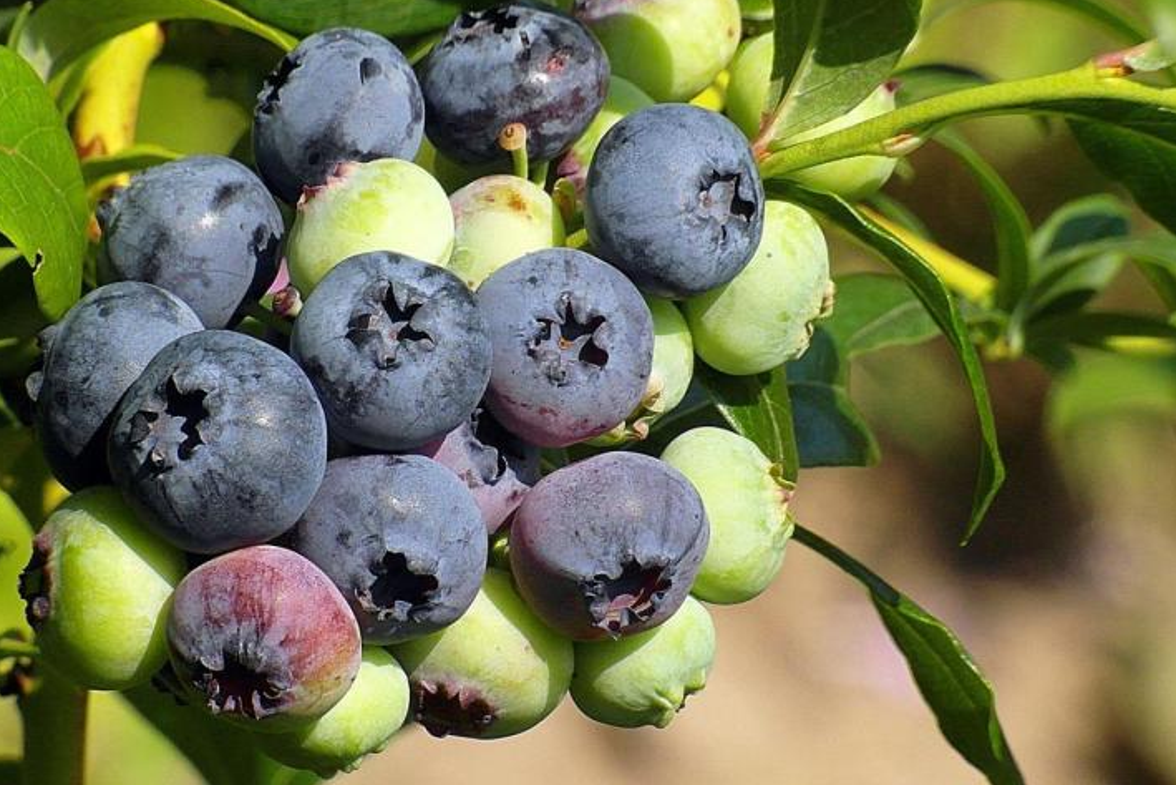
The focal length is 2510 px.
How wide is the blueberry cluster from the gripper's point of view? Answer in mm. A rough figure will do. Format: JSON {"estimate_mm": 53}
What's the actual width across the unripe green berry seen at (100, 591)? Answer in mm. A rough figure will do. Format: JSON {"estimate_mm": 14}
Let's figure out how wide the blueberry seen at (219, 442) is. Answer in mm. A rough figure will do. Format: JSON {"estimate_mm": 15}
Find the distance between the blueberry cluster and the camera. Answer in mm. A rough figure will do. Format: JSON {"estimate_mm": 176}
